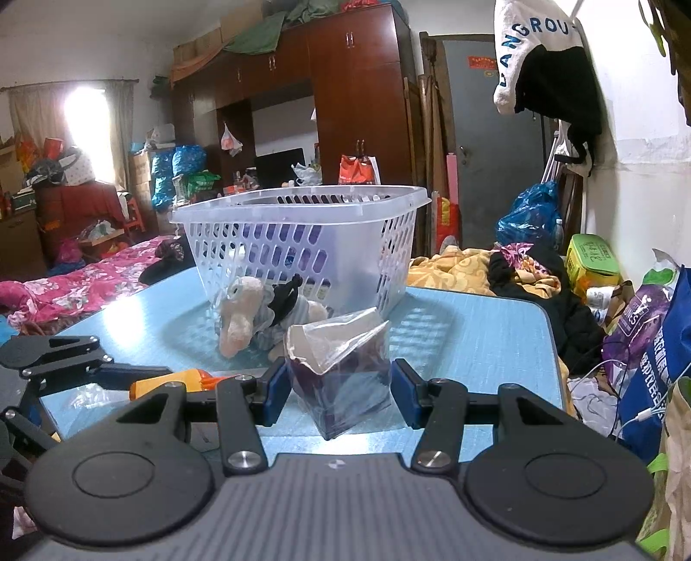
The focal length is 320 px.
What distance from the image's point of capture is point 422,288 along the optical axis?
0.397 metres

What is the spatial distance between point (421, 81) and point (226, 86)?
1.868m

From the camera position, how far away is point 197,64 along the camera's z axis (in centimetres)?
259.1

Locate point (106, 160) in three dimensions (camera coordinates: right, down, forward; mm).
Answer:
(-2575, -1437, 2626)

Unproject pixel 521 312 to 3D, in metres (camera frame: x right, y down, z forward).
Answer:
(0.201, 0.023, 0.320)

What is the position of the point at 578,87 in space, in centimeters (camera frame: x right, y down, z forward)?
(88.8, -76.3, 77.4)

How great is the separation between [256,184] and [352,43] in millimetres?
1664

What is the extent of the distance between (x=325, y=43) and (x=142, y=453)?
289.3cm

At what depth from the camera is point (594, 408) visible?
19.67 inches

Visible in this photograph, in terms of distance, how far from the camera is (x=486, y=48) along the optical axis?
1.843m

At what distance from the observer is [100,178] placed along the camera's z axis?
258.4 cm

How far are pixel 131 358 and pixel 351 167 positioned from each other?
234.2 centimetres

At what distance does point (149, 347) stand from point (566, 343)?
86.1cm

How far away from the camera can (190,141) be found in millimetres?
3020

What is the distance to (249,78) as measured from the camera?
8.084 ft

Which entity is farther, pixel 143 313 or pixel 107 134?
pixel 107 134

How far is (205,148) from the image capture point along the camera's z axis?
116.59 inches

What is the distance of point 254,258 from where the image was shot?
0.313 m

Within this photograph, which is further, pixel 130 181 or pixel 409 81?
pixel 130 181

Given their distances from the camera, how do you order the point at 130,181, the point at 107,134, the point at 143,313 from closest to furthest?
1. the point at 143,313
2. the point at 107,134
3. the point at 130,181

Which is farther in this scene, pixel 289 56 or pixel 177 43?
pixel 177 43

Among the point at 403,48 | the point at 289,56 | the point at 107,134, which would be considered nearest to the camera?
the point at 403,48

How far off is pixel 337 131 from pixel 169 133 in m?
2.127
